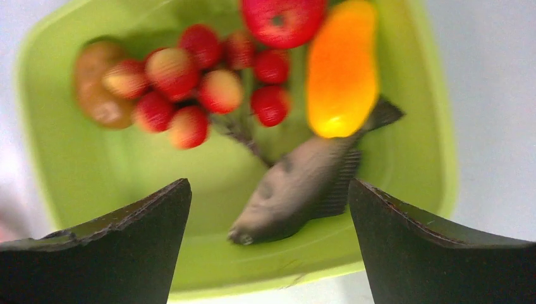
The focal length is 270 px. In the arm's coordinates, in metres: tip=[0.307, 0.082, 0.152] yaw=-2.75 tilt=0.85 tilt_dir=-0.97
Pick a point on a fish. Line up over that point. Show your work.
Fish: at (297, 190)
Spot straight below the gripper: (295, 165)
Error right in the picture ≈ 0.003 m
Error up in the picture ≈ -0.023 m
Picture right, in the arm's axes = (cos(yaw), sin(yaw)) = (cos(-2.75), sin(-2.75)) = (-0.924, -0.382)
Picture up, in the arm's axes = (-sin(yaw), cos(yaw)) = (0.382, -0.924)
Move = error right · picture right + error up · picture up = 0.003 · (-0.924, -0.382) + (-0.023) · (0.382, -0.924) = (-0.012, 0.020) m
Goal = tip + move = (0.307, 0.082) + (-0.012, 0.020) = (0.295, 0.102) m
Length of the move = √((-0.012)² + 0.020²) = 0.023 m
Lined up already (within 0.02 m)? 0.023 ≥ 0.02, so no
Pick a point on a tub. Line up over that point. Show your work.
Tub: at (76, 177)
Spot straight below the gripper: (295, 165)
Error right in the picture ≈ -0.233 m
Error up in the picture ≈ -0.017 m
Picture right, in the arm's axes = (cos(yaw), sin(yaw)) = (cos(-2.75), sin(-2.75)) = (-0.924, -0.382)
Picture up, in the arm's axes = (-sin(yaw), cos(yaw)) = (0.382, -0.924)
Move = error right · picture right + error up · picture up = -0.233 · (-0.924, -0.382) + (-0.017) · (0.382, -0.924) = (0.209, 0.105) m
Goal = tip + move = (0.307, 0.082) + (0.209, 0.105) = (0.516, 0.187) m
Length of the move = √(0.209² + 0.105²) = 0.234 m
Lined up already (within 0.02 m)? 0.234 ≥ 0.02, so no
